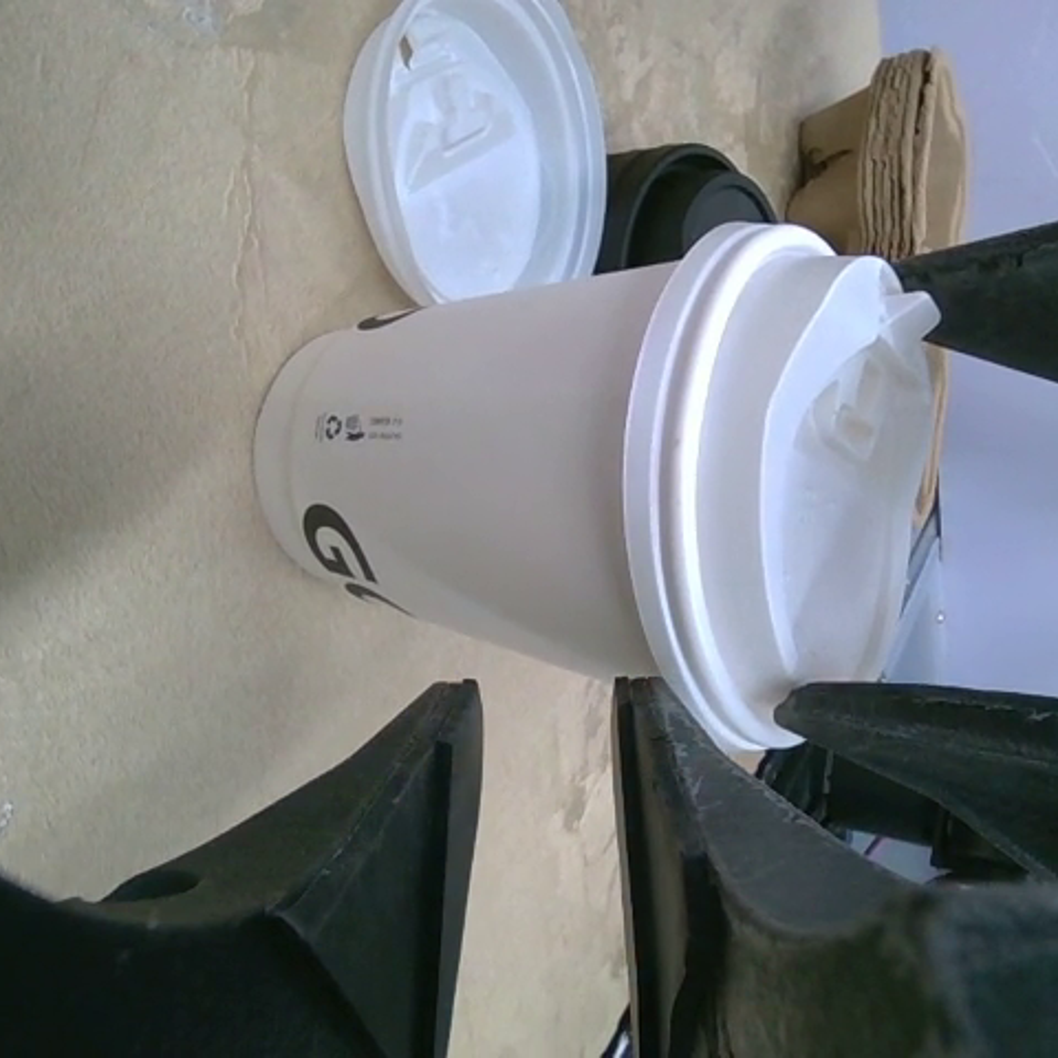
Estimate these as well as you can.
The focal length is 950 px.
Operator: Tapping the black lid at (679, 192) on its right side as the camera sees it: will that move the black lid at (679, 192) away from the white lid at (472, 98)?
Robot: no
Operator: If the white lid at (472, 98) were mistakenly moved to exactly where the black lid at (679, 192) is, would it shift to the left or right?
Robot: right
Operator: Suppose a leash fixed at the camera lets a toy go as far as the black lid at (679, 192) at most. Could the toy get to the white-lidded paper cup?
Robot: yes
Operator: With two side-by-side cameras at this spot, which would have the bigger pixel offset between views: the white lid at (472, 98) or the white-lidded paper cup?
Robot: the white-lidded paper cup
